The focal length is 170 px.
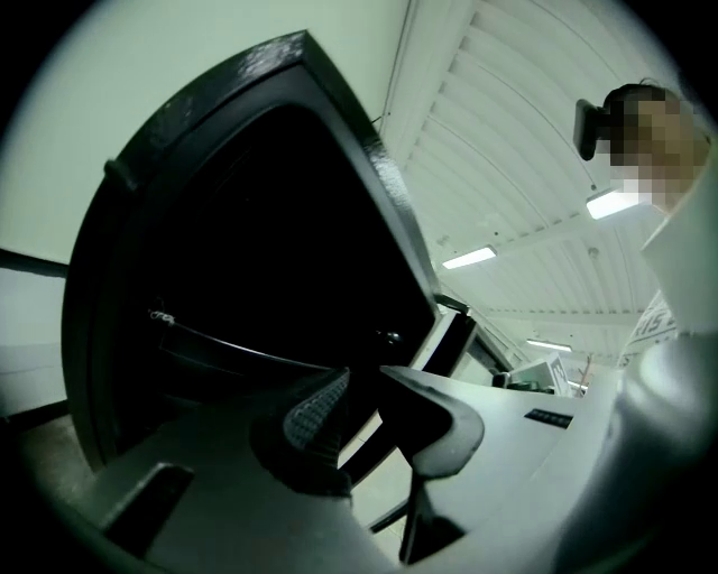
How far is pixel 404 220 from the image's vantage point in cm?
12.5

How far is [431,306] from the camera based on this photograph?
22.9 cm

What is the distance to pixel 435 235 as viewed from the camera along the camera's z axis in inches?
113.23

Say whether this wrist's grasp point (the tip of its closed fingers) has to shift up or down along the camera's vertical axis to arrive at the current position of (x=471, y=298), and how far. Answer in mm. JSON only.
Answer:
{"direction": "down", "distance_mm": 277}

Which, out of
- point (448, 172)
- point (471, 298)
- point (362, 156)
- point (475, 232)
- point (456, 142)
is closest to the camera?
point (362, 156)

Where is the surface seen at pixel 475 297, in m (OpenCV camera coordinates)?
(2.811, 0.290, 3.667)

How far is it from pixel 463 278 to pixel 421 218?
1692 millimetres

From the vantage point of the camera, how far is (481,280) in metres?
2.984

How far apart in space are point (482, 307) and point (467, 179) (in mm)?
3484

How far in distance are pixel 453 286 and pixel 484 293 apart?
785 mm

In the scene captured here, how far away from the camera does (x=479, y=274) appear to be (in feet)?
9.379

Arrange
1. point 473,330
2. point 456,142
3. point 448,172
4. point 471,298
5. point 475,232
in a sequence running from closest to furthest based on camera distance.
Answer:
point 473,330 < point 456,142 < point 448,172 < point 475,232 < point 471,298

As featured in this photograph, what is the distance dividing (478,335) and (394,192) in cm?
26.5

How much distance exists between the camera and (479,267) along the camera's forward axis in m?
2.708

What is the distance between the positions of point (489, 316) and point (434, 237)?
294.9cm

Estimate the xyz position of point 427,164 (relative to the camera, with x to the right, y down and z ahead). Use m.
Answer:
(0.826, -1.484, 1.715)

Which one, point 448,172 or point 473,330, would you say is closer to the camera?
point 473,330

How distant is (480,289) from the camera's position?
325.0 cm

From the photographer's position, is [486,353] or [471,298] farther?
[471,298]

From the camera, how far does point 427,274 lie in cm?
18.3

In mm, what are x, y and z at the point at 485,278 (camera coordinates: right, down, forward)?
(2432, -141, 2850)

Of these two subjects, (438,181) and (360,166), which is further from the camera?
(438,181)

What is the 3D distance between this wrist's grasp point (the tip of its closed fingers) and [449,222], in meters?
2.842

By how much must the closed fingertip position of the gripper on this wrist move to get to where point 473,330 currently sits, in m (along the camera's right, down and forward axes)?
(0.170, 0.016, 0.121)

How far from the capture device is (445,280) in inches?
155.04

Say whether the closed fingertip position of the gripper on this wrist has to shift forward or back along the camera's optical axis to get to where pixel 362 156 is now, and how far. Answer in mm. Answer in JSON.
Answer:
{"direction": "back", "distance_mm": 27}

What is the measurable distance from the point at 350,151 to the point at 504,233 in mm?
2636
